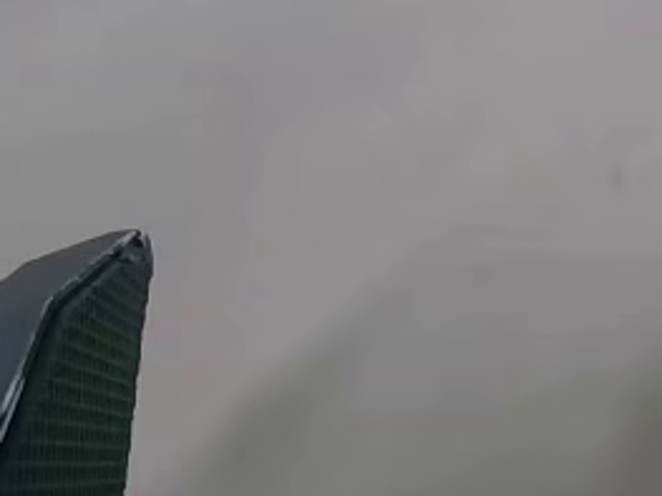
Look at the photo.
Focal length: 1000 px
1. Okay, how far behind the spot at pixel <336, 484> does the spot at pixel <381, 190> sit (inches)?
1.4
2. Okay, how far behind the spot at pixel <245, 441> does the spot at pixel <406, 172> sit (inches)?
1.2
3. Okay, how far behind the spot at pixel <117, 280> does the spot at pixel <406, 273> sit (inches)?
2.9
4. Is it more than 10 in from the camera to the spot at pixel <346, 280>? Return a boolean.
False
